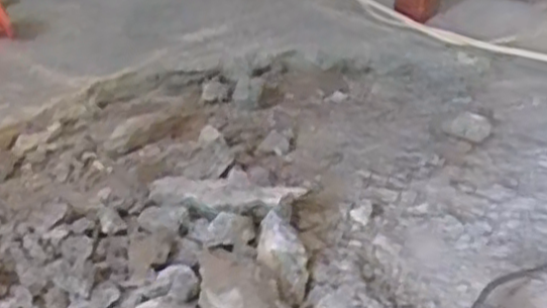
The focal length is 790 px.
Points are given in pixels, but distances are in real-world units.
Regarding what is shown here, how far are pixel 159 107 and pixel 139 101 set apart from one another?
34mm

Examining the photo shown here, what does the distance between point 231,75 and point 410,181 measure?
0.311 m

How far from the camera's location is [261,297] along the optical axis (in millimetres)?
765

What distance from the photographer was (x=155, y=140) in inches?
42.23

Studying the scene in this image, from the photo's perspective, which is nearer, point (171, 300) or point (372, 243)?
point (171, 300)

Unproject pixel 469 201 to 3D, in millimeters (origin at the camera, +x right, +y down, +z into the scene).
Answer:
(255, 62, 1025)

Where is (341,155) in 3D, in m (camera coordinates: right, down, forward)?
(0.096, 0.002, 1.111)

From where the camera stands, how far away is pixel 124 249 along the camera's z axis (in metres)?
0.860

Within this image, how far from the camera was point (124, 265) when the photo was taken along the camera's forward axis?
0.831 meters

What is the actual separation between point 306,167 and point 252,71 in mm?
293

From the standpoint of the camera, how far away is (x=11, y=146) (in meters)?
1.030

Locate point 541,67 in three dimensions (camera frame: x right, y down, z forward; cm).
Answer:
(44.3, -14.3, 131.8)

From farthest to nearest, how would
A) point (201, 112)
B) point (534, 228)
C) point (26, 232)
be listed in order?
point (201, 112), point (534, 228), point (26, 232)

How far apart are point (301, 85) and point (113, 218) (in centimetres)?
48.7

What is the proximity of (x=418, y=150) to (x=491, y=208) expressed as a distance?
14.8 cm

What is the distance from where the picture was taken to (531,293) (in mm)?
876

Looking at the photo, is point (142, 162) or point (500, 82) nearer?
point (142, 162)

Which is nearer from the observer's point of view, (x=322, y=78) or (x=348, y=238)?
(x=348, y=238)

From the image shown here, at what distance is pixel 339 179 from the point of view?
3.463ft

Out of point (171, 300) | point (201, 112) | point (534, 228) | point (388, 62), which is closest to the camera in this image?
point (171, 300)

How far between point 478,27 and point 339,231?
1004 mm

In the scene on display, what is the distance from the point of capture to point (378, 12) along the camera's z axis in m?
1.378

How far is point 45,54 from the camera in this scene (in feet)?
4.098
